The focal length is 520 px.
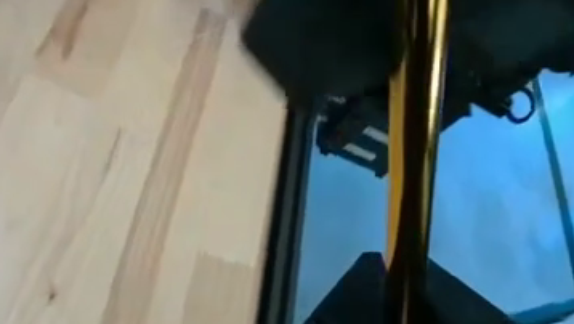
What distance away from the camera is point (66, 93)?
380mm

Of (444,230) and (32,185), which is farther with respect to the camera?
(444,230)

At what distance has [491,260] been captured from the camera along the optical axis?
1.788 m

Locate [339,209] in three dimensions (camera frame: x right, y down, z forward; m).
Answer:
(0.153, 0.137, 1.490)

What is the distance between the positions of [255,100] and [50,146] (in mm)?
172

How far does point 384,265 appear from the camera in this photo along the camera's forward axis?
0.312 ft

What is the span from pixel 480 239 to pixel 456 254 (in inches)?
6.32

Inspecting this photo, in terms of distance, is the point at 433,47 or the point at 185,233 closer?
the point at 433,47

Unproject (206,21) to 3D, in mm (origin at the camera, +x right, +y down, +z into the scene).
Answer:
(-71, -125, 479)

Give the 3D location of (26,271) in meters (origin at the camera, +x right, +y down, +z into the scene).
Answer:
(-0.149, 0.064, 0.313)

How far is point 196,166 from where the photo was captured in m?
0.402

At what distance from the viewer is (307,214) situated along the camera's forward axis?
426 millimetres

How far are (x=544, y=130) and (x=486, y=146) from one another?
539 millimetres

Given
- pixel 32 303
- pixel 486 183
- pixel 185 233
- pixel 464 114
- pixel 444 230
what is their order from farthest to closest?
pixel 486 183 > pixel 444 230 > pixel 464 114 > pixel 185 233 > pixel 32 303

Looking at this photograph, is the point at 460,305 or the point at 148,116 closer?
the point at 460,305

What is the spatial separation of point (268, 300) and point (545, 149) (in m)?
2.329

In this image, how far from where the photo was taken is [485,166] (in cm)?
204.4

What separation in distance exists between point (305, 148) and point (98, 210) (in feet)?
0.598

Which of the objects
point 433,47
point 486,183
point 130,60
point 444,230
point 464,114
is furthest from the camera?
point 486,183

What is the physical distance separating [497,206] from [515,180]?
22.4 cm

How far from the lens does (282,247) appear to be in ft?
1.308

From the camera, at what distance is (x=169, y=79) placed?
428 millimetres

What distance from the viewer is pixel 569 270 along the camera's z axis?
6.520 feet
